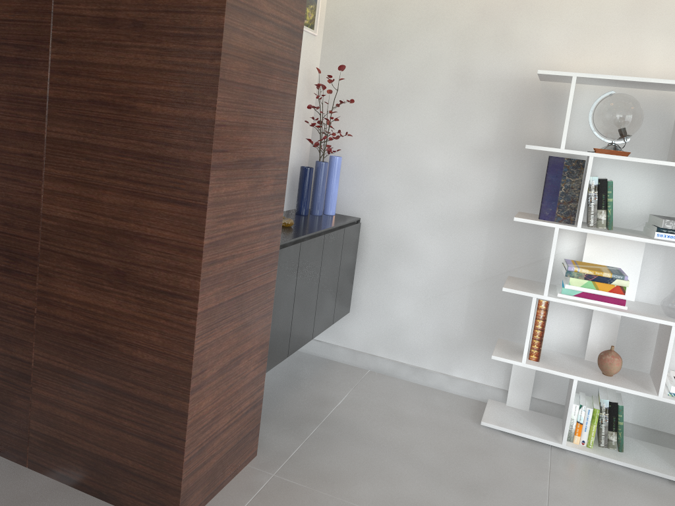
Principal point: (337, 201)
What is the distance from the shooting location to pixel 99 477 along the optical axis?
211cm

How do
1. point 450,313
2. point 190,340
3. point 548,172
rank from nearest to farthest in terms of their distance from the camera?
point 190,340 < point 548,172 < point 450,313

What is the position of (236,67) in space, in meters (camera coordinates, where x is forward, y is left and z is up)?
(1.88, 0.33, 0.43)

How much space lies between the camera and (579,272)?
2.82 metres

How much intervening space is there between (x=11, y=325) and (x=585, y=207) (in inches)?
106

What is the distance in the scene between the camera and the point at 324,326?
10.4ft

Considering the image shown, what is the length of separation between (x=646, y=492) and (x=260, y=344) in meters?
1.84

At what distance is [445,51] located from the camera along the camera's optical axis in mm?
3233

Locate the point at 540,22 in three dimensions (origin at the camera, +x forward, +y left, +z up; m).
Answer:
(3.04, -1.06, 0.94)

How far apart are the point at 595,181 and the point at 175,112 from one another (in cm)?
200

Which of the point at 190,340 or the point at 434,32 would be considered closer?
the point at 190,340

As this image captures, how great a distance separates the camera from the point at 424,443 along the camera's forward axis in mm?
2776

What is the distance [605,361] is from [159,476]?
2.10 meters

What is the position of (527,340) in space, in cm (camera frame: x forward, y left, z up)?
(288, -94, -69)

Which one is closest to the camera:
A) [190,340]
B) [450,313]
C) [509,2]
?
[190,340]

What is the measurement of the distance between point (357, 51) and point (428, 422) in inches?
82.3

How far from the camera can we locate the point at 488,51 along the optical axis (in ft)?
10.3

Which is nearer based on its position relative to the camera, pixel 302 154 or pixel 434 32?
pixel 434 32

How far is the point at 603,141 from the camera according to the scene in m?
2.98

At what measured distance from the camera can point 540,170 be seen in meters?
3.10

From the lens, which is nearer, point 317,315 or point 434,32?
point 317,315

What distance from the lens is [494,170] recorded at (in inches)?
125

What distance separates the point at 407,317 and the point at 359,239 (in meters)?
0.54
